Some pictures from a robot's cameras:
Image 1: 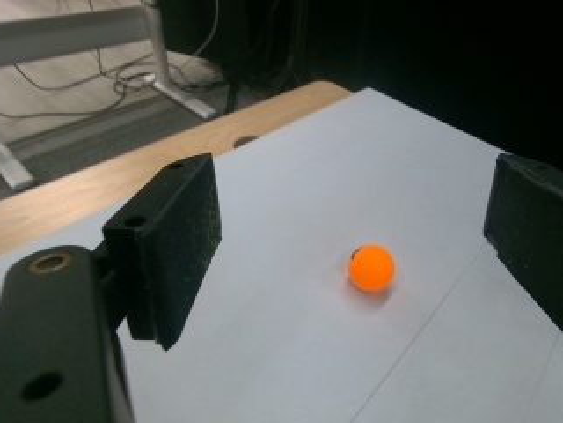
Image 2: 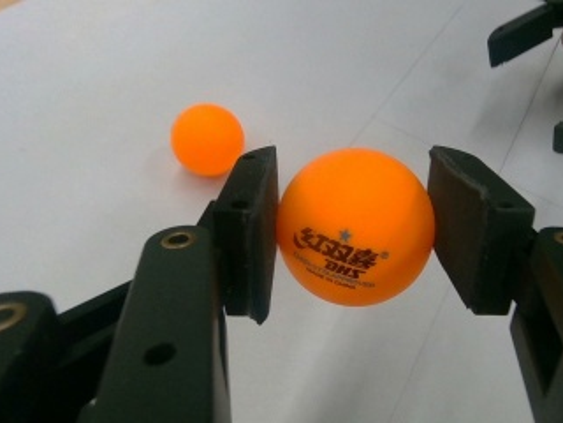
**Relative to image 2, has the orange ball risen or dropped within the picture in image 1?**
dropped

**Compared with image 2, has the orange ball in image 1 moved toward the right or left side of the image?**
right

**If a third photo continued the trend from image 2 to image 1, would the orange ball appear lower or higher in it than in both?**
lower

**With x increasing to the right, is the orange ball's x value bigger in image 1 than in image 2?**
yes

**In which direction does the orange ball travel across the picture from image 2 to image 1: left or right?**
right

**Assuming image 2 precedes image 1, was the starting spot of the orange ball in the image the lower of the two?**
no

